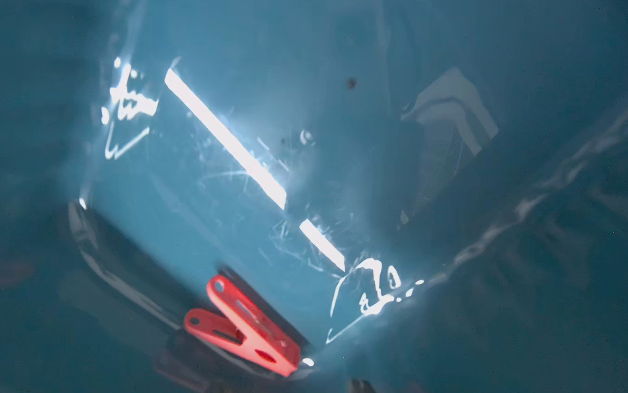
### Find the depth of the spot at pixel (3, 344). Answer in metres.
0.092

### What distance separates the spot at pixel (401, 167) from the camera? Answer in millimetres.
108

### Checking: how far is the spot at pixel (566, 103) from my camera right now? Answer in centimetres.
9.3

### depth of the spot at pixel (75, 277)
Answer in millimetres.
119

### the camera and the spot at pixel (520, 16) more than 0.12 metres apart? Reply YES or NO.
NO

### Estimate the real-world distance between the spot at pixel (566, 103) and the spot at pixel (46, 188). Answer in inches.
6.8

